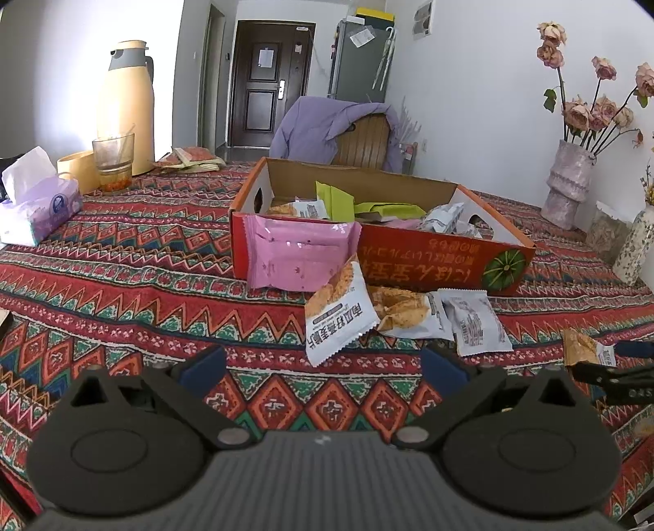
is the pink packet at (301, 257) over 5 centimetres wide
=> Yes
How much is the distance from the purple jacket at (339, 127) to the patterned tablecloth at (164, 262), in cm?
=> About 107.4 centimetres, straight-line.
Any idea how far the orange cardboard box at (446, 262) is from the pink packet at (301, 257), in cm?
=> It's about 14.6 centimetres.
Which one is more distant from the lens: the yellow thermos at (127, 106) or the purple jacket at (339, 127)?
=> The purple jacket is more distant.
